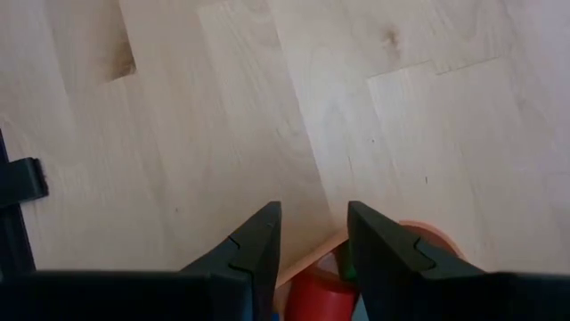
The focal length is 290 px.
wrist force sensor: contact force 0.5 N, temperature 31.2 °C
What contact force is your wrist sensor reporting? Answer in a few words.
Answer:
0.5 N
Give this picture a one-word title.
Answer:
Gripper
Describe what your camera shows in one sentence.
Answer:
Black gripper fingers are over a round-edged orange-pink container with a red object and bits of green and blue inside, on a pale wooden surface.
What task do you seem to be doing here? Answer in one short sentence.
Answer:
I seem to be reaching for, or placing, something in a container of colourful items.
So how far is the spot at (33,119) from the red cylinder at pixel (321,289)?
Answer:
My estimate is 20.5 cm.
